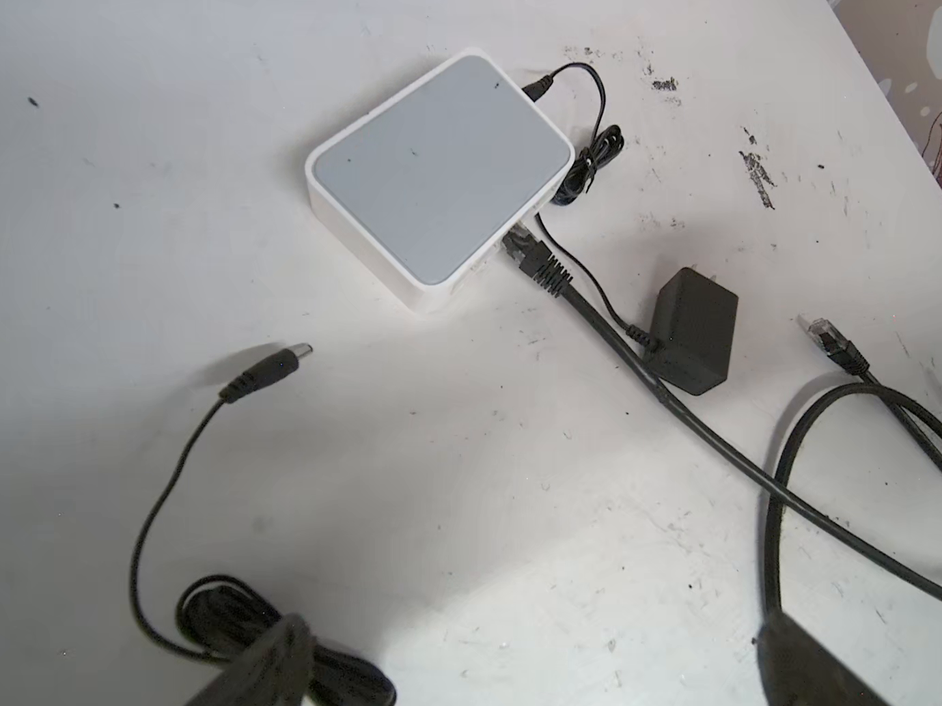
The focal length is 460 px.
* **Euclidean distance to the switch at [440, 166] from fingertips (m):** 0.165
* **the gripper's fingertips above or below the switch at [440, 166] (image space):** below
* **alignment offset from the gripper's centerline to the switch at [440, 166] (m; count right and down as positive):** (-0.035, -0.072)
